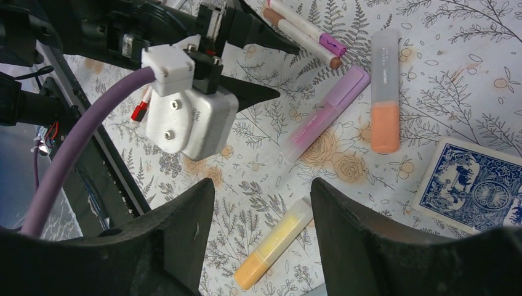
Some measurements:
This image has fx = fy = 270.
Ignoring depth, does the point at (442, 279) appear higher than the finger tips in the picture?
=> no
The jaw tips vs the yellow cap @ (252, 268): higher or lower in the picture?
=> higher
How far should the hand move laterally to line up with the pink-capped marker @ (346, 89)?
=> 8.2 cm right
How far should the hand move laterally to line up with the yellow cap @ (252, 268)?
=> 1.1 cm left
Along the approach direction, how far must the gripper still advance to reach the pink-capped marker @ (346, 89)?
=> 13.0 cm
